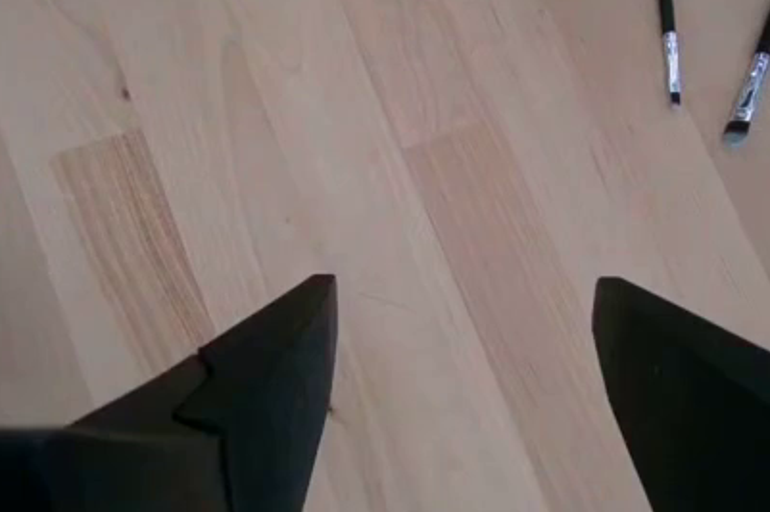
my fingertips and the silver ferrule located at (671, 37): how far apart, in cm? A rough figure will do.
24 centimetres

